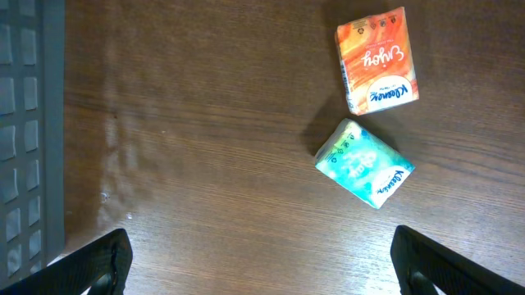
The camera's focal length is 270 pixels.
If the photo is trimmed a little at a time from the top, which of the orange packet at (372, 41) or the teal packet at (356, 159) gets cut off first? the orange packet
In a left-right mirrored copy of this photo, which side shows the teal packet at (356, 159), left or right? left
